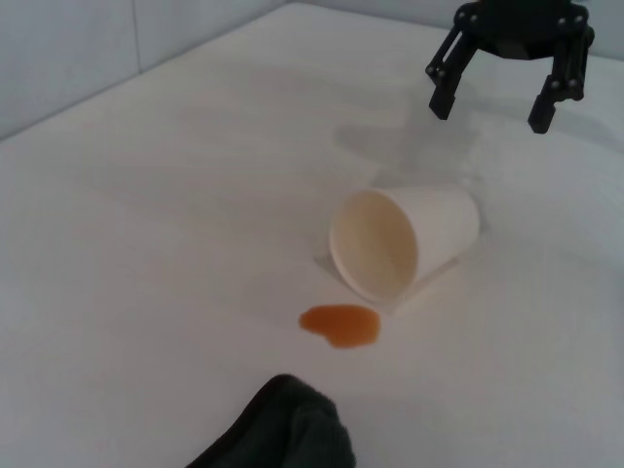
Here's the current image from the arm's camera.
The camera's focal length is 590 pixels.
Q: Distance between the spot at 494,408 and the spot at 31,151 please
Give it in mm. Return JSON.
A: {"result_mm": 409}
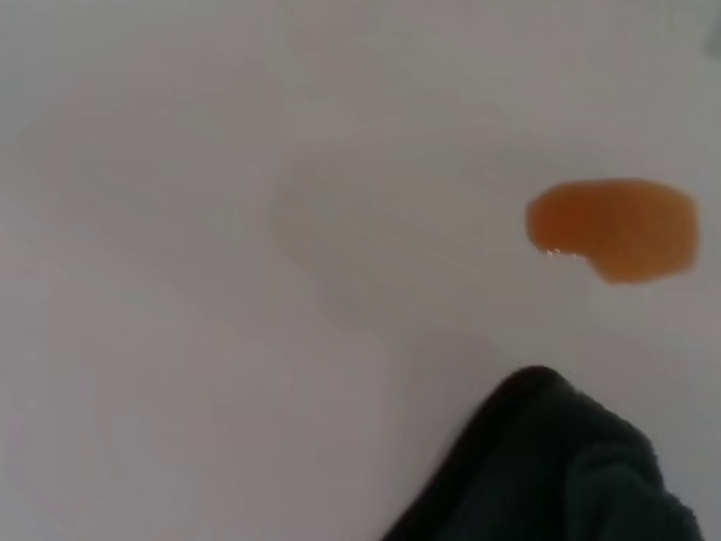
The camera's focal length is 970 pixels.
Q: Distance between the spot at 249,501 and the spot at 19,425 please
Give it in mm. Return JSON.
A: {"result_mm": 58}
